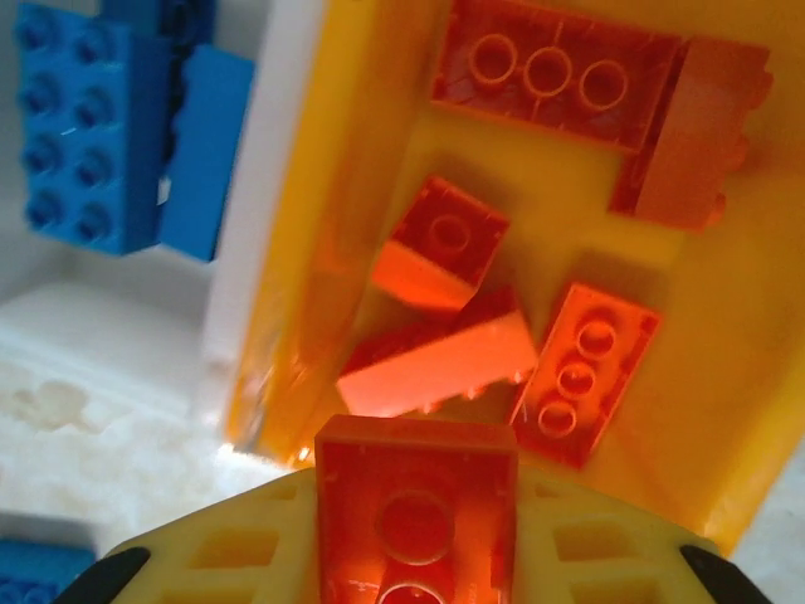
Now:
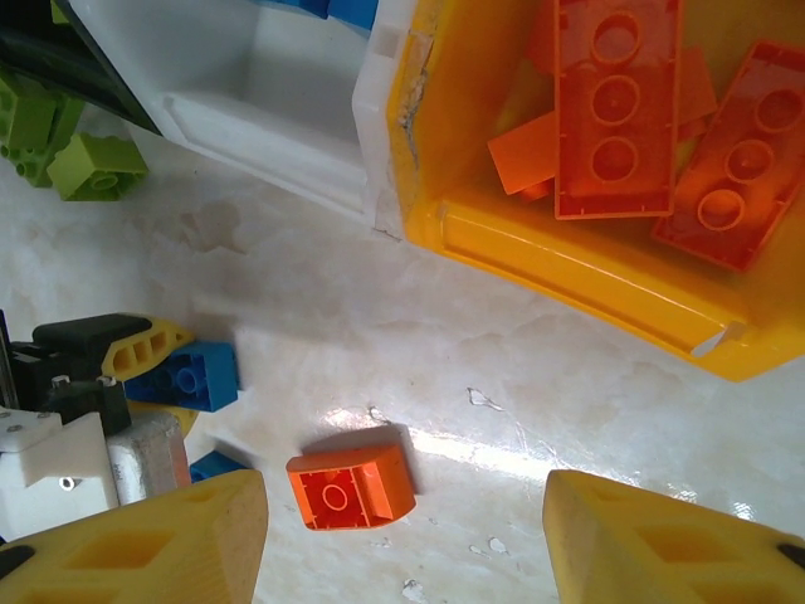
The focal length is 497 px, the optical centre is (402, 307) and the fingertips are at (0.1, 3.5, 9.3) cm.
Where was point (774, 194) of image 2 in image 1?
[599, 402]
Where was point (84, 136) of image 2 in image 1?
out of view
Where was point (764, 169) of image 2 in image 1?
[589, 385]
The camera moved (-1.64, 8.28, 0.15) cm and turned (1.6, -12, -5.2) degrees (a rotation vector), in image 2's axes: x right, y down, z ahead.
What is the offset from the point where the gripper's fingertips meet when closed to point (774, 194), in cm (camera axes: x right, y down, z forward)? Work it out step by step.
Same point in image 1: (599, 402)
Lens distortion: small
With the camera's turn undone = (599, 402) rotated by (-1.6, 12, 5.2) degrees = (722, 453)
Disparity in y = 453 - 194 = 259 px
Pixels from centre = 453 - 307 = 146 px
Depth = (focal length * move down - pixels from centre * move ahead) / disparity = (497 * 8.28 - 146 * 0.15) / 259 = (4115.16 - 21.9) / 259 = 4093.26 / 259 = 15.8 cm
Right of the camera: about 12.0 cm
Down from the camera: about -3.6 cm
Offset = (right, down, depth) - fingertips = (12.0, -3.6, 15.8) - (0.1, 3.5, 9.3) = (11.9, -7.1, 6.5) cm
Is that point where the fingertips would close? no
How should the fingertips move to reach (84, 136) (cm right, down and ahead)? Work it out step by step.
Same point in image 1: out of view, so can't triangulate
Estimated depth: about 24.1 cm
Right of the camera: about -15.7 cm
Down from the camera: about -8.4 cm
Offset = (right, down, depth) - fingertips = (-15.7, -8.4, 24.1) - (0.1, 3.5, 9.3) = (-15.8, -11.9, 14.8) cm
Is that point where the fingertips would close? no
